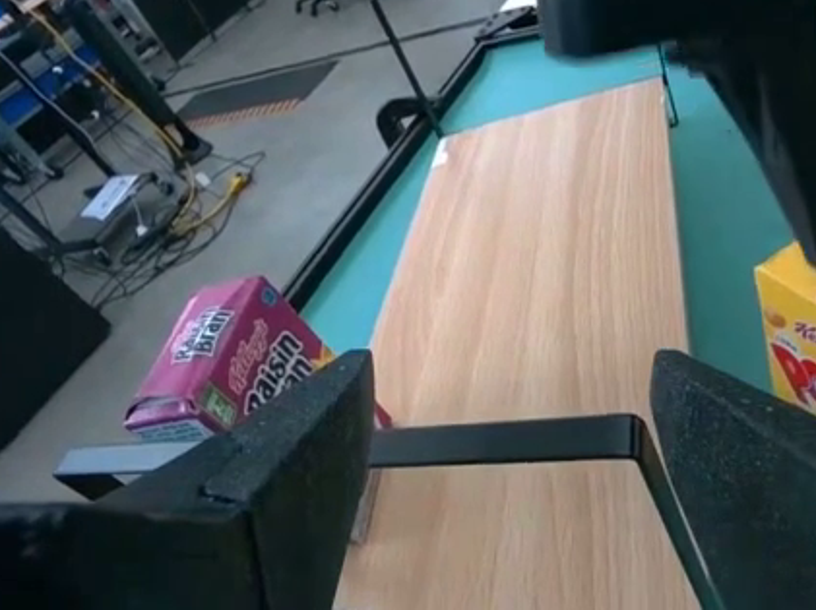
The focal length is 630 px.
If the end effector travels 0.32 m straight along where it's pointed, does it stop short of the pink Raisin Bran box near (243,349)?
No.
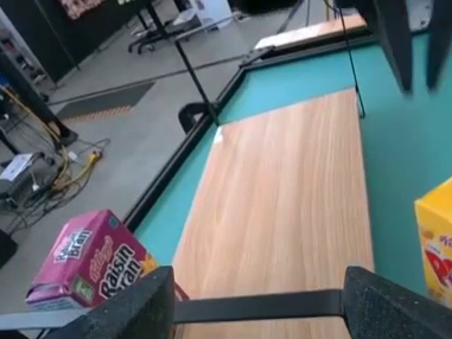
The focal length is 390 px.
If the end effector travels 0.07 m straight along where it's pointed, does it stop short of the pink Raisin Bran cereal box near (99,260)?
Yes.
